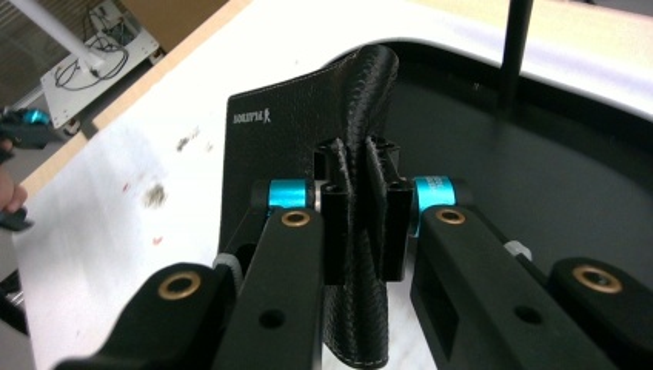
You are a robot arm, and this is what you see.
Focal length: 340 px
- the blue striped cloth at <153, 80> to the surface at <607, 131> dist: Not in frame.
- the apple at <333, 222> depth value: Apple not visible.
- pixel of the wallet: <270, 154>
